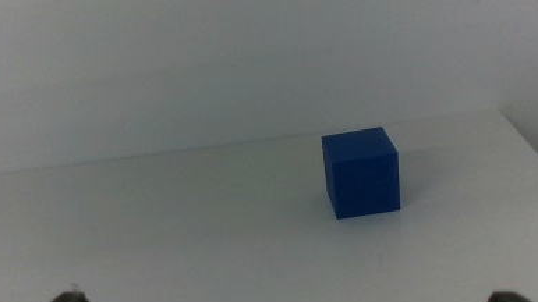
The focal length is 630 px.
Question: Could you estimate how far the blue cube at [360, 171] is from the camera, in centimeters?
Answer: 47

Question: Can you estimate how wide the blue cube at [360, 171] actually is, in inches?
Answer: 2

